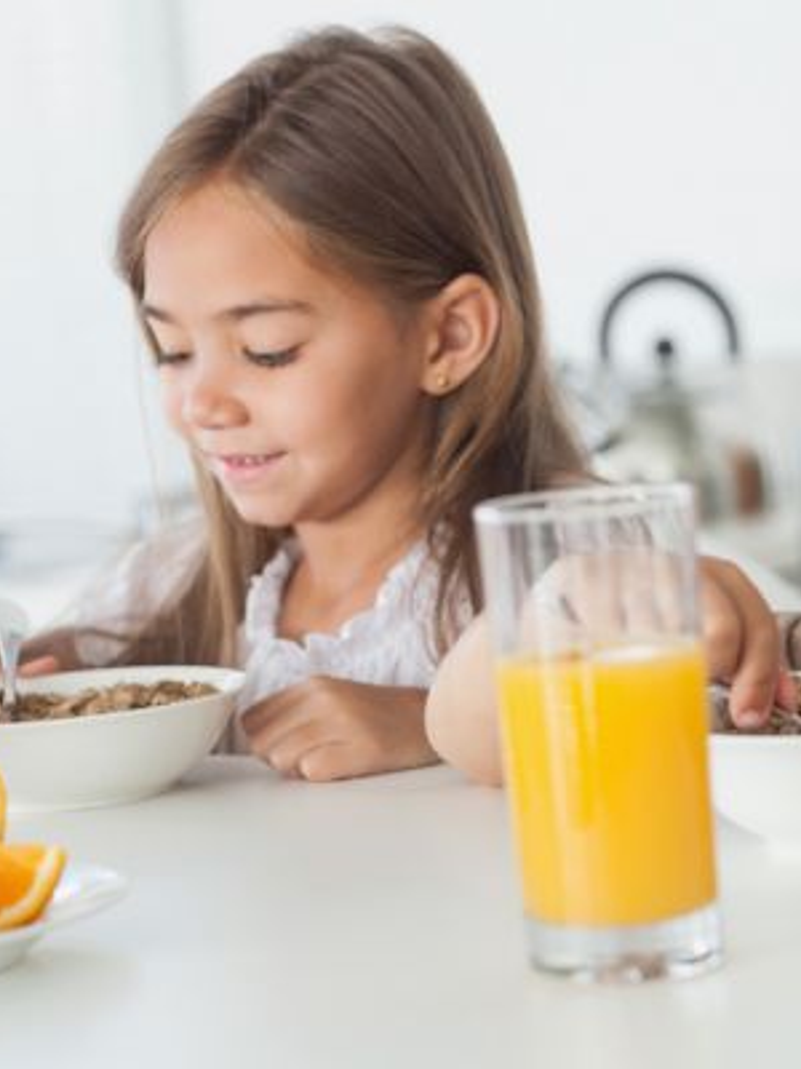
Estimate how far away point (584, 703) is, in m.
0.880
